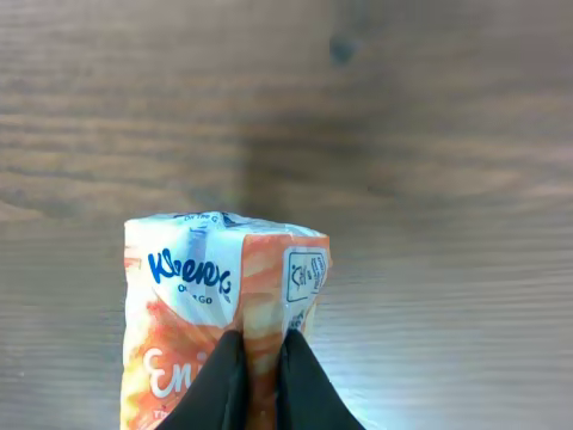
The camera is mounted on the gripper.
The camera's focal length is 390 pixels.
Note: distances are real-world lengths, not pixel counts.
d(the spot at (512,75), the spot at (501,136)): 3.1 centimeters.
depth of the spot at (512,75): 20.0 centimeters.
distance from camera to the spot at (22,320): 19.8 centimeters.
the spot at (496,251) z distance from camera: 19.4 centimeters.
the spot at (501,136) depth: 19.8 centimeters.
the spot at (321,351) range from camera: 19.2 centimeters.
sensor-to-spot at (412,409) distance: 18.9 centimeters.
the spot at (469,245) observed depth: 19.4 centimeters.
